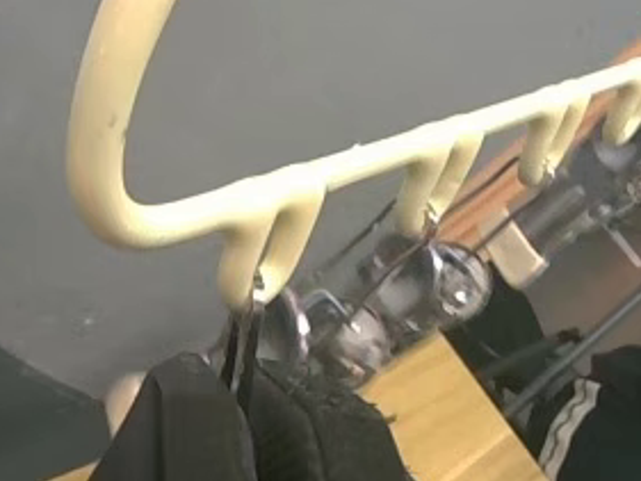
Operator: the end clip at (x=245, y=311) further from lens than the surface at (x=546, y=422)
Robot: Nope
Operator: Has the surface at (x=461, y=388) got more than 60 centimeters of space between it and the camera?
Robot: Yep
Operator: Please report the distance between the lens and the surface at (x=464, y=431).
Robot: Close to 73.9 centimeters.
Operator: What depth does the camera see the surface at (x=436, y=473) at?
Robot: I'd estimate 66.9 centimeters.
Operator: Tell me how far into the scene the surface at (x=217, y=468) sits, measured from the camera.
Robot: 6.9 centimeters.
Operator: depth check: the surface at (x=605, y=393) beyond the surface at (x=284, y=242)?
Robot: Yep
Operator: Work out how far the end clip at (x=245, y=311) is from the surface at (x=546, y=422).
Robot: Straight line: 112.7 centimeters.
